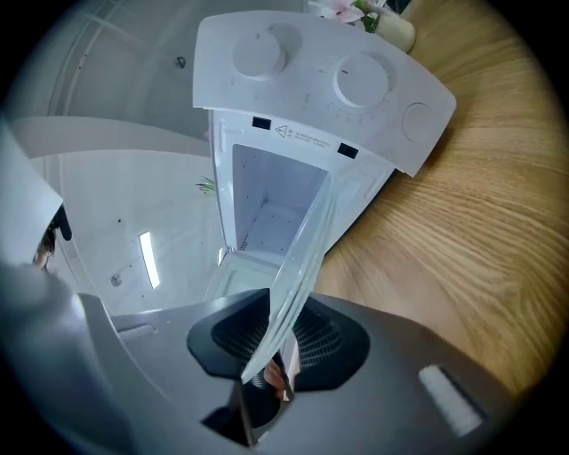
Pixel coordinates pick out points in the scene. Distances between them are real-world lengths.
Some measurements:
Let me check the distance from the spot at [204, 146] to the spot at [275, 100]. ~1.963 m
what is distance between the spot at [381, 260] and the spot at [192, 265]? ~4.324 m
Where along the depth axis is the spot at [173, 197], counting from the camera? ~2.331 m
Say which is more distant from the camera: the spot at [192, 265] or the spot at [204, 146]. the spot at [192, 265]
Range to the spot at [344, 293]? ~0.194 m
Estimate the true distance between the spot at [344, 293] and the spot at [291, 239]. ~0.274 m
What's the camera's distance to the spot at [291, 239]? ~0.450 m
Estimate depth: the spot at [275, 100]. ~0.087 m
